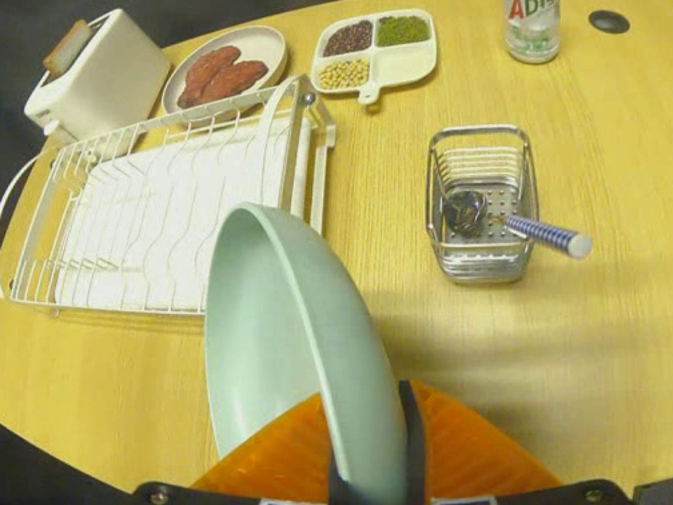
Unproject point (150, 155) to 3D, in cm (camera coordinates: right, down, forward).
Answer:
(-24.5, -13.8, 52.1)

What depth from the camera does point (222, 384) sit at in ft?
0.830

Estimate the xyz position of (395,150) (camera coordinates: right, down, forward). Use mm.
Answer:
(58, -115, 418)

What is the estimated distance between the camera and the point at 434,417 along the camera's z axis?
115 millimetres

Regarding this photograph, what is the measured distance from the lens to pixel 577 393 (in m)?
0.278

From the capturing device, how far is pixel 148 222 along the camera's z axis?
0.479 metres

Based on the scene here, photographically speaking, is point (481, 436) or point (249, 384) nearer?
point (481, 436)

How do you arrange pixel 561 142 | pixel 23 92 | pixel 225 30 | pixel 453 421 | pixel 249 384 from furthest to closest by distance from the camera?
1. pixel 23 92
2. pixel 225 30
3. pixel 561 142
4. pixel 249 384
5. pixel 453 421

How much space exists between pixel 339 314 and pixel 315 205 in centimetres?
30.3

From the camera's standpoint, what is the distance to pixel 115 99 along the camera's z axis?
0.507 meters

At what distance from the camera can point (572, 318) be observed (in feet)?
0.990

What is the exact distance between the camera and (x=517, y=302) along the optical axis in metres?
0.323

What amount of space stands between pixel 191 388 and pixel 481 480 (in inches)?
14.14

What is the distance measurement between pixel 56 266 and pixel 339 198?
1.334 ft

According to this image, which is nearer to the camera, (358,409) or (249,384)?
(358,409)

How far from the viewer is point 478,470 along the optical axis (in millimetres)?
87

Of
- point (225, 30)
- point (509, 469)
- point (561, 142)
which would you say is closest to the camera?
point (509, 469)

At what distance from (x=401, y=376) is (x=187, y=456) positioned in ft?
0.744

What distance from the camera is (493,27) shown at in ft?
1.448

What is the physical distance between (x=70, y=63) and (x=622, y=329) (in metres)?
0.708

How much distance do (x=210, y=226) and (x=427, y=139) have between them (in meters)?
0.244

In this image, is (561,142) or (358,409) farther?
(561,142)

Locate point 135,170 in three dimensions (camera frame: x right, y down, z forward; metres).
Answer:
(-0.267, -0.117, 0.523)
